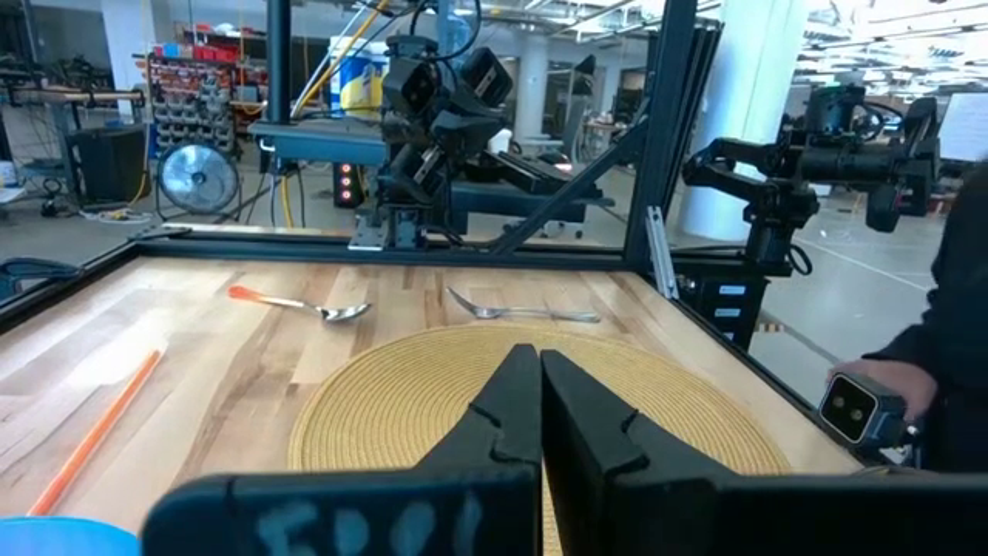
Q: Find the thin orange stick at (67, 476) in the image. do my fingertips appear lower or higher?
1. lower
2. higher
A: 2
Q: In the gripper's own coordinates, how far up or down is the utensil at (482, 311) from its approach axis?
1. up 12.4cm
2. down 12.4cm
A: 2
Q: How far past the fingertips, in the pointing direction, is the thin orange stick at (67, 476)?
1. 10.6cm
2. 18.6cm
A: 1
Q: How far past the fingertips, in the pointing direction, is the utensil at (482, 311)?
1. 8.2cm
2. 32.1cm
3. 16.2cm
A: 2
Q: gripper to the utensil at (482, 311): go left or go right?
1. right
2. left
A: 2
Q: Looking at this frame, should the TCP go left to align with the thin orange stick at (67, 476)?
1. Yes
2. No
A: 1
